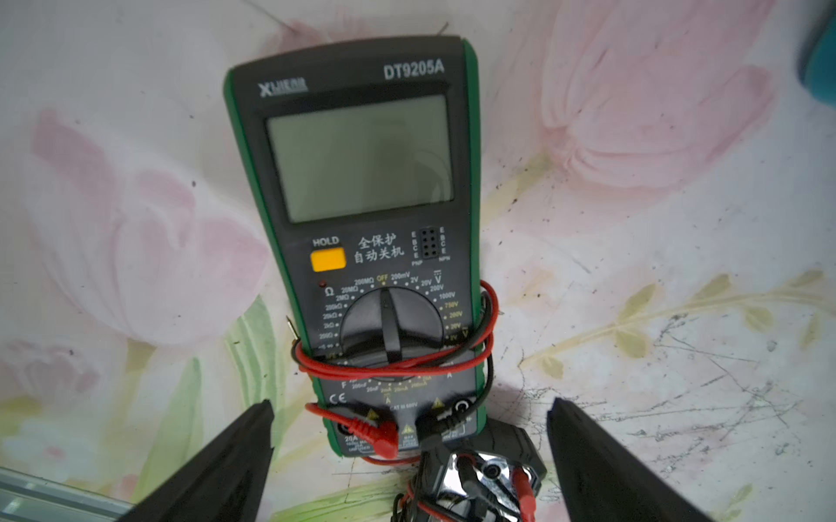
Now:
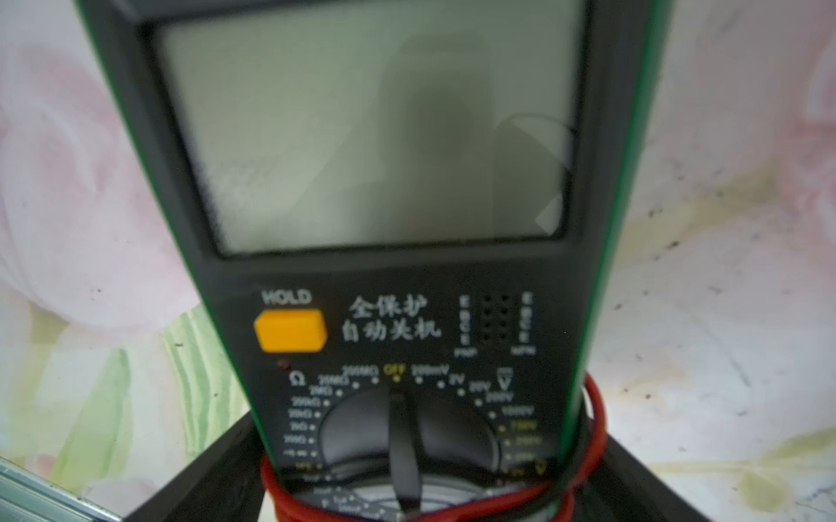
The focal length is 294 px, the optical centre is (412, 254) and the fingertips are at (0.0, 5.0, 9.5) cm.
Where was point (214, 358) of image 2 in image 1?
[262, 346]
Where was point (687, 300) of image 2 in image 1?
[534, 229]
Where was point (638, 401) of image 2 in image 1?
[534, 300]
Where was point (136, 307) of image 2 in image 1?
[206, 320]
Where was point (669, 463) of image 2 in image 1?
[570, 339]
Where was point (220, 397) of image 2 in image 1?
[268, 377]
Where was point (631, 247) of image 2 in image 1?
[493, 207]
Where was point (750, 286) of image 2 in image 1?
[562, 214]
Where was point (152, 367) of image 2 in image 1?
[217, 366]
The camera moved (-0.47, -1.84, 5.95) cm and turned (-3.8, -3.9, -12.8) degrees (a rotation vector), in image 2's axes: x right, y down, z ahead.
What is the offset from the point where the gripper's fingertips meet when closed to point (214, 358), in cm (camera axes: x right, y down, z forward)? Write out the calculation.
Match in image 1: (262, 346)
Lens distortion: small
Corrected for the turn = (262, 346) rotated by (3.8, 3.9, 12.8) degrees = (275, 291)
Parallax in y = 291 − 358 = -67 px
Pixels from centre = 291 − 254 = 37 px
Depth = (focal length × move down − pixels from centre × move ahead) / parallax = (294 × (-1.84) − 37 × 5.95) / (-67) = (-540.96 − 220.15) / (-67) = -761.11 / (-67) = 11.4 cm
Right of the camera ≈ -7.7 cm
Down from the camera ≈ 3.8 cm
From the fingertips = (right, down, depth) − fingertips = (-7.7, 3.8, 11.4) − (0.0, 5.0, 9.5) = (-7.7, -1.2, 1.9) cm
Would closing now pinch that exact spot? no
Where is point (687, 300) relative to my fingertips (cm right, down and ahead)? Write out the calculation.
Match in image 1: (534, 229)
Lens distortion: small
Corrected for the turn = (534, 229) rotated by (3.8, 3.9, 12.8) degrees = (564, 239)
Parallax in x = 564 − 687 = -123 px
Pixels from centre = 564 − 412 = 152 px
Depth = (focal length × move right − pixels from centre × move ahead) / parallax = (294 × (-0.47) − 152 × 5.95) / (-123) = (-138.18 − 904.4) / (-123) = -1042.58 / (-123) = 8.5 cm
Right of the camera ≈ 8.0 cm
Down from the camera ≈ 1.2 cm
From the fingertips = (right, down, depth) − fingertips = (8.0, 1.2, 8.5) − (0.0, 5.0, 9.5) = (8.0, -3.8, -1.0) cm
Would closing now pinch that exact spot? no
